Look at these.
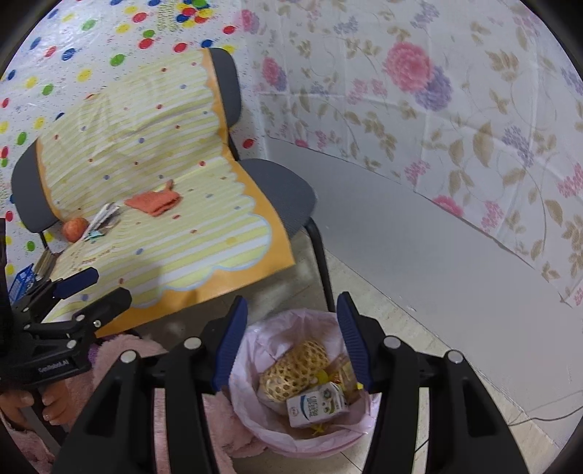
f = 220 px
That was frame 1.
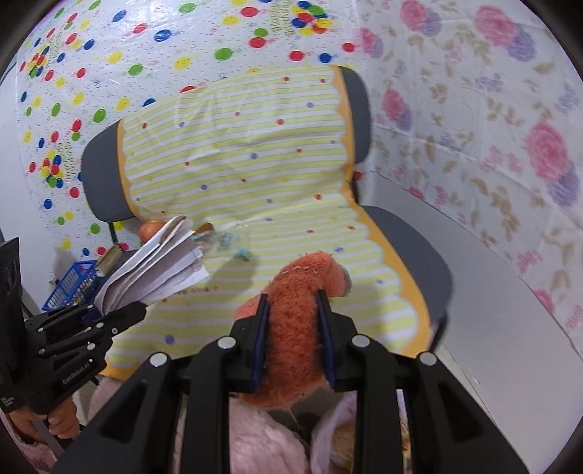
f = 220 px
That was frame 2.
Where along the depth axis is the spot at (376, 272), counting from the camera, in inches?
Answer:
12.4 in
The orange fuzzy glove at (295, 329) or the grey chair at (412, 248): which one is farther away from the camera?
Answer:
The grey chair
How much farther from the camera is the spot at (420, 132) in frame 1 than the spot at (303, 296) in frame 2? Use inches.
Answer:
9.5 in
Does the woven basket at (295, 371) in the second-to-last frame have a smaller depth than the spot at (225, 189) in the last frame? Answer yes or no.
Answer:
Yes
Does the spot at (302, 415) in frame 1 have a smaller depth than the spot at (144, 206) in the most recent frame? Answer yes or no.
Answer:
Yes
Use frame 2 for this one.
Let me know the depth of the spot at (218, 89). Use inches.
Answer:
15.7 in
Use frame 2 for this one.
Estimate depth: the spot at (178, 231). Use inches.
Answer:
7.3 in
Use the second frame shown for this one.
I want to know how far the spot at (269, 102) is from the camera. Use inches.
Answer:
16.5 in
